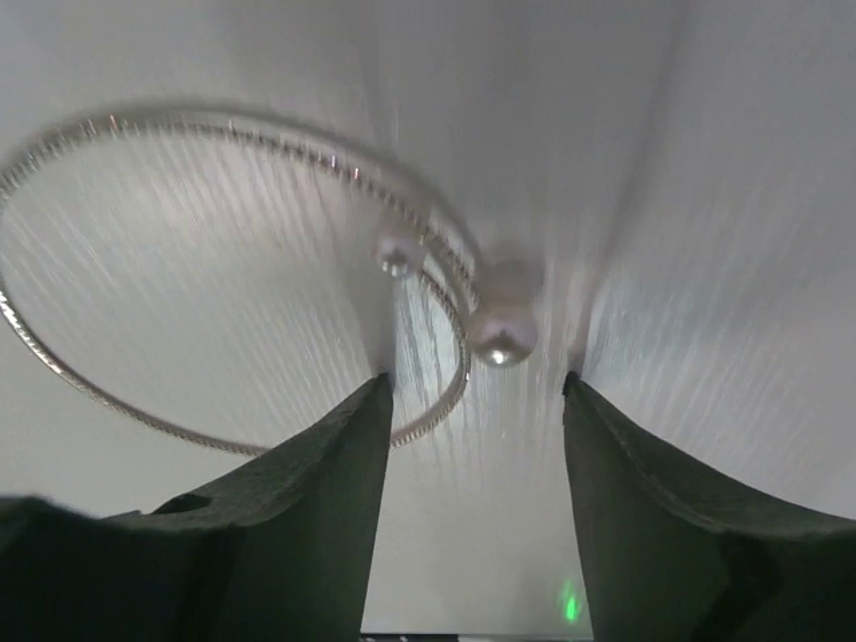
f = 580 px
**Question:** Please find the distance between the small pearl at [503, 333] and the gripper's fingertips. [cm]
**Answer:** around 2.0 centimeters

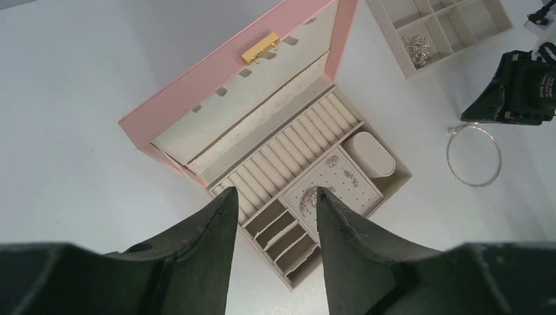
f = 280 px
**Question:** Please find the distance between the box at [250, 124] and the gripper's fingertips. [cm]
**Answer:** around 20.4 centimeters

